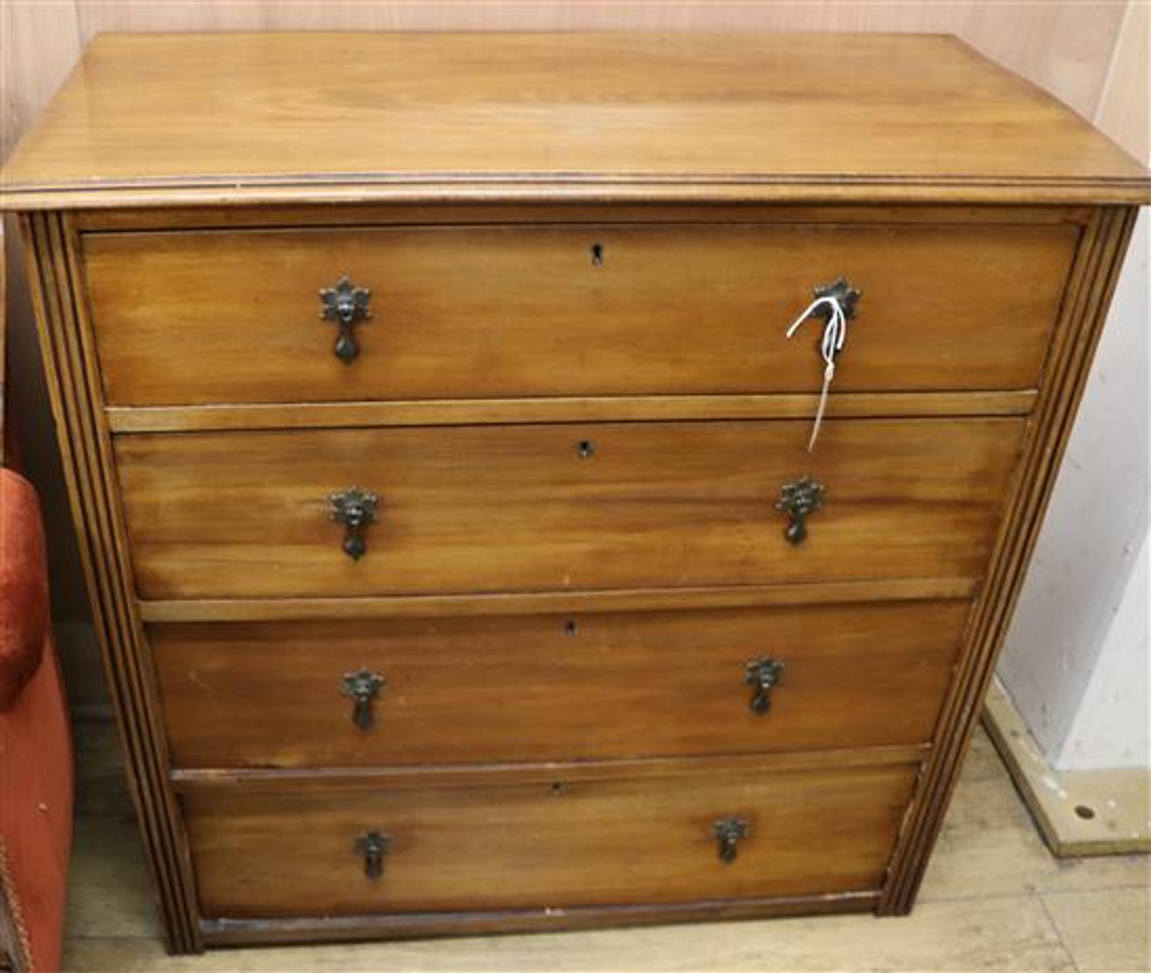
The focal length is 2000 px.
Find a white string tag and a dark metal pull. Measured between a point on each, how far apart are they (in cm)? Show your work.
White string tag: pixel (825, 348), depth ≈ 194.4 cm
Dark metal pull: pixel (346, 314), depth ≈ 186.7 cm
Difference in the image plane ≈ 45.9 cm
Depth difference = 194.4 - 186.7 = 7.7 cm
Straight-line distance = √(difference in the image plane² + depth difference²) = √(45.9² + 7.7²) = 46.5 cm
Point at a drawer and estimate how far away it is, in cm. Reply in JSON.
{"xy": [561, 308], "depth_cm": 190.2}
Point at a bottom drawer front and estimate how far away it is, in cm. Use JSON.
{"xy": [543, 842], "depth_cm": 233.1}
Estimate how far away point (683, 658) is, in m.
2.176
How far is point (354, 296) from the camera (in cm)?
186.7
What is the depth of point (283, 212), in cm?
182.9
